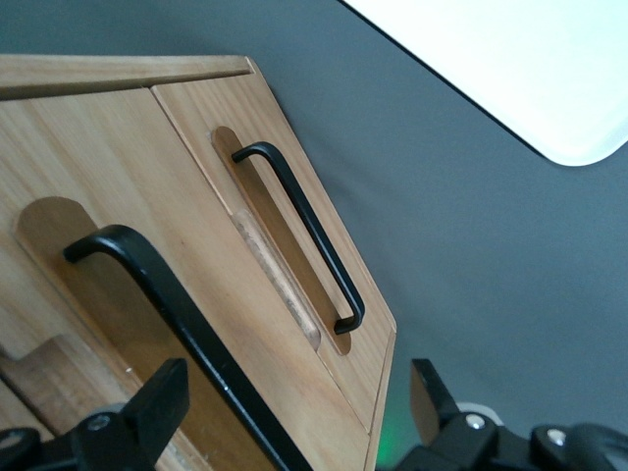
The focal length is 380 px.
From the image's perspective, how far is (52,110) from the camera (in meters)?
0.171

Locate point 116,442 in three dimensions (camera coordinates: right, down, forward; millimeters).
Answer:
(-49, 50, 90)

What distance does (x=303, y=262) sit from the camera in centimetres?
30.8

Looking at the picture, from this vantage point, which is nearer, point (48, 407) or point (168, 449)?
point (48, 407)

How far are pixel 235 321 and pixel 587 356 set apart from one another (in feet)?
1.285

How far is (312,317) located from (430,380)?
18.3cm

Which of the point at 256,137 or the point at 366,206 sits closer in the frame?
the point at 256,137

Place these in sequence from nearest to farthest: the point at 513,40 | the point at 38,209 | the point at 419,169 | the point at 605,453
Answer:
the point at 605,453 < the point at 38,209 < the point at 513,40 < the point at 419,169

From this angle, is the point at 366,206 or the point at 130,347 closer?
the point at 130,347

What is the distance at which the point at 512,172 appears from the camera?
13.58 inches

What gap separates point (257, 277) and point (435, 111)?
22.1cm

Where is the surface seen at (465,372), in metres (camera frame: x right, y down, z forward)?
(0.180, 0.167, 0.460)

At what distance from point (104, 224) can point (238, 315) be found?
93mm

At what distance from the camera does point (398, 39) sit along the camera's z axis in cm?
32.2

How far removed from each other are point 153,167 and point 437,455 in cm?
19.6

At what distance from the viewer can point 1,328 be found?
126 millimetres

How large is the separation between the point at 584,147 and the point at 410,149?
144 millimetres

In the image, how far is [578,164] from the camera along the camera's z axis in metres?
0.319

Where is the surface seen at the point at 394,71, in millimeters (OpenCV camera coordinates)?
(68, -148, 337)

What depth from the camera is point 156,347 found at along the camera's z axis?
169 millimetres

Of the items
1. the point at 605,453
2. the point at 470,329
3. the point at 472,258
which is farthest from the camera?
the point at 470,329

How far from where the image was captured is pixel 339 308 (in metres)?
0.332

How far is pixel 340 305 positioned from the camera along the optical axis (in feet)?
1.107
